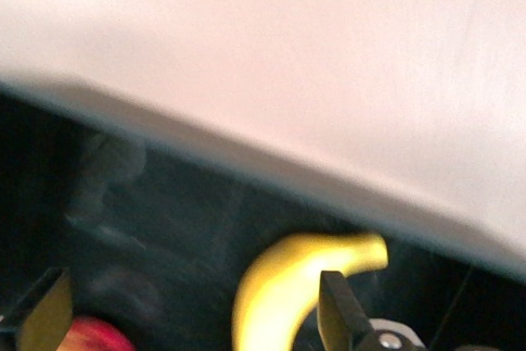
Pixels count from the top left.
Would a 4.5 centimetres advance of the TCP along its approach vector fall short of the banana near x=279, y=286? (yes/no)
Answer:
yes
Is the gripper currently to the right of the banana, so that it must move left? (yes/no)
Answer:
no
